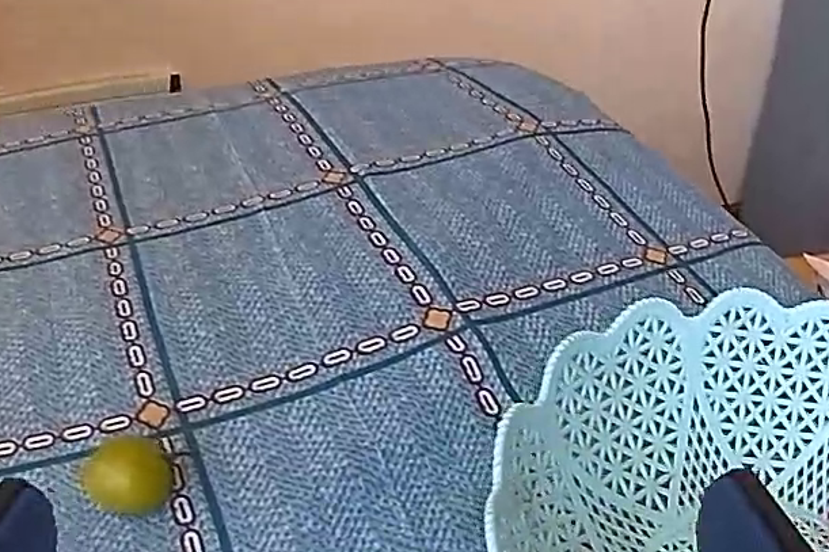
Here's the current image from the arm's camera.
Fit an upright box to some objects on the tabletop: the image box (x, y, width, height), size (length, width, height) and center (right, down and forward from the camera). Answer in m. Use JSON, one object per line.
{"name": "green lime", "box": [77, 435, 97, 79], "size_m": [0.032, 0.018, 0.022], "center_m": [-0.101, 0.075, 0.278]}

